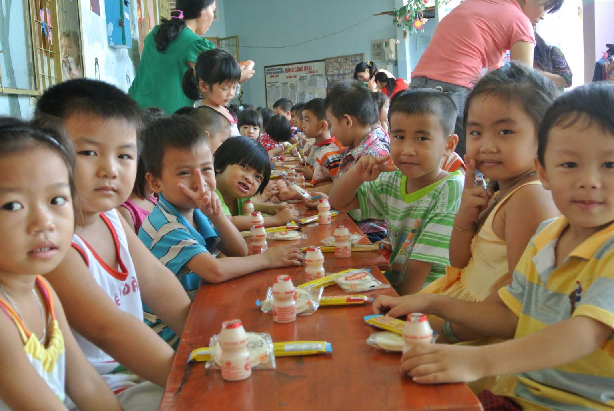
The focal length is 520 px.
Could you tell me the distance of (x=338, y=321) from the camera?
1.14 metres

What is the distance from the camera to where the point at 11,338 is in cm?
85

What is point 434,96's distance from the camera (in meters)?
2.04

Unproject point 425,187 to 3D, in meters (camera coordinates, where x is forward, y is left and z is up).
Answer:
(2.01, -0.46, 0.07)

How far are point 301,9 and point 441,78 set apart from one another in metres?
9.09

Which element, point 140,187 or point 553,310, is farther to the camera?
point 140,187

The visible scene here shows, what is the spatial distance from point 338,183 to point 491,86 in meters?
0.94

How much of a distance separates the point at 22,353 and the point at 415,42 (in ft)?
33.2

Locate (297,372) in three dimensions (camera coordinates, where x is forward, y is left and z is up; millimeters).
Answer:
(913, 16, -292)

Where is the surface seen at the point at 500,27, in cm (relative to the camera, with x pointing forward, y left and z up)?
(294, -109, 100)

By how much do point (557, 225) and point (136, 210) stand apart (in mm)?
1575

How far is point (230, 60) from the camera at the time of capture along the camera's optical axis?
341 centimetres

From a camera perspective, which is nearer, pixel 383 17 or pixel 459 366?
pixel 459 366

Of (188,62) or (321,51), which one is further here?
(321,51)

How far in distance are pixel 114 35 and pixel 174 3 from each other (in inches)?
203

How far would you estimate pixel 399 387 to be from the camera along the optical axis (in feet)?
2.75

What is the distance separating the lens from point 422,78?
328cm

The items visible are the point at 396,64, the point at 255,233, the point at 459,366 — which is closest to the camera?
the point at 459,366

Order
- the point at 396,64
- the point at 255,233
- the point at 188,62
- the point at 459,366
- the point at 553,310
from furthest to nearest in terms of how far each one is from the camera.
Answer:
the point at 396,64
the point at 188,62
the point at 255,233
the point at 553,310
the point at 459,366

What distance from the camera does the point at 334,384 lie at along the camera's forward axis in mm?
860

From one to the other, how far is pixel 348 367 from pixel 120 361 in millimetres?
597

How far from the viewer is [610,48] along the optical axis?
299 centimetres

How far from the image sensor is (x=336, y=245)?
1678 millimetres
